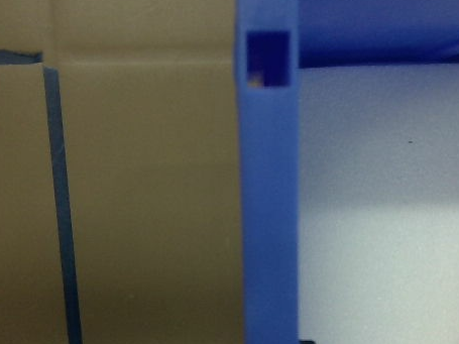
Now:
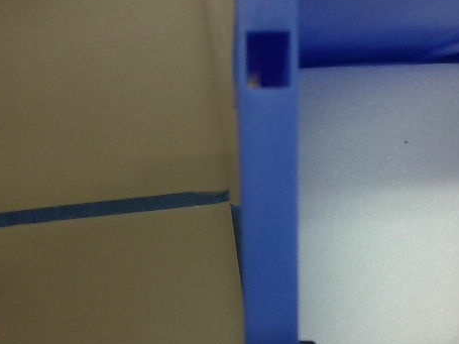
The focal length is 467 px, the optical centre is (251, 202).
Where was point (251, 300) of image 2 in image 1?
moved
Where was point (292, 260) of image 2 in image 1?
moved
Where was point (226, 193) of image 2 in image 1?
[41, 54]
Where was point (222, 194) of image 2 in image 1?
[37, 55]
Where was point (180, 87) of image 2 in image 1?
out of view
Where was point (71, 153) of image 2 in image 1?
out of view
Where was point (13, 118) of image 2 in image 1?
out of view
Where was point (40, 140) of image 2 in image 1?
out of view
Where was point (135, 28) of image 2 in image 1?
out of view
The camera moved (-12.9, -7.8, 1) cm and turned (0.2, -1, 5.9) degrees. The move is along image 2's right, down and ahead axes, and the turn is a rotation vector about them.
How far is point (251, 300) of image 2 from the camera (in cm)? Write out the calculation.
In image 1: it moved, so can't triangulate
Depth ~ 9.8 cm
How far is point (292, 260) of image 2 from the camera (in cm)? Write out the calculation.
In image 1: it moved, so can't triangulate
Depth ~ 9.6 cm
